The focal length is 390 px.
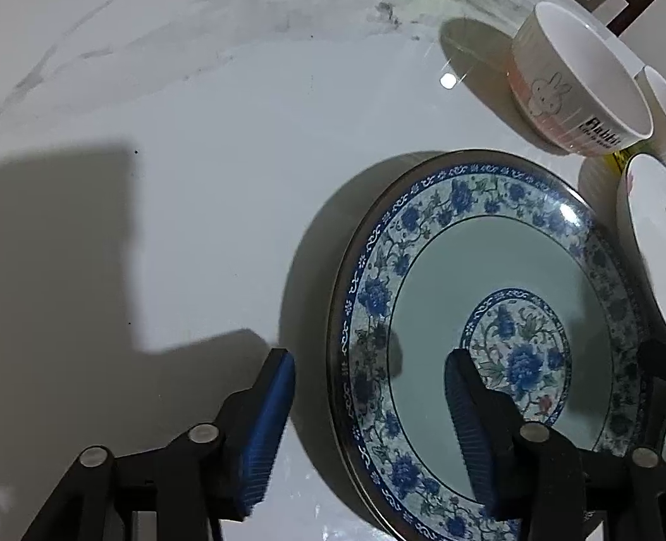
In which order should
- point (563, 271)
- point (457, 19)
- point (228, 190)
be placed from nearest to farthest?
point (228, 190) < point (563, 271) < point (457, 19)

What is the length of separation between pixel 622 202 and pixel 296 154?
20.5cm

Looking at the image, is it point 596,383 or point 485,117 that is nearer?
point 596,383

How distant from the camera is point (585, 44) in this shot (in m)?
0.210

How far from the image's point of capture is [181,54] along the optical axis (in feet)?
0.537

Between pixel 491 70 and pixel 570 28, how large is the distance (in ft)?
0.246

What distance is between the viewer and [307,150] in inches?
6.58

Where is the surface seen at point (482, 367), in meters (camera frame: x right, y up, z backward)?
(0.063, -0.042, -0.154)

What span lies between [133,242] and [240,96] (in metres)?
0.083

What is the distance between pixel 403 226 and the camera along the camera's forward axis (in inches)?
5.90

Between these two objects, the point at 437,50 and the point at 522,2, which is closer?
the point at 437,50

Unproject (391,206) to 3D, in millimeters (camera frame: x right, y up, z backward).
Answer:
(22, 24, -145)

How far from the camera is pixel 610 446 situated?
15.5 centimetres

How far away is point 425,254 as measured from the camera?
0.156 m

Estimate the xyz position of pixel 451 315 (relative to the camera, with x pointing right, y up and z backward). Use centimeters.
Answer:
(4.9, -1.9, -15.7)

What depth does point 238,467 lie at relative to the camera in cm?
7.3

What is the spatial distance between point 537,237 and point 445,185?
0.209 feet

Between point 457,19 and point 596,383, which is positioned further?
point 457,19

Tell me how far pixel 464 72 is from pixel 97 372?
0.260 meters

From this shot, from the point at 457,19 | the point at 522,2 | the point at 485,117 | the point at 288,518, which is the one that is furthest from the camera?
the point at 522,2

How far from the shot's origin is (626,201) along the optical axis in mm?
192

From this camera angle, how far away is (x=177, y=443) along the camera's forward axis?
0.076m

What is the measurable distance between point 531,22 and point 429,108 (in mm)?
87
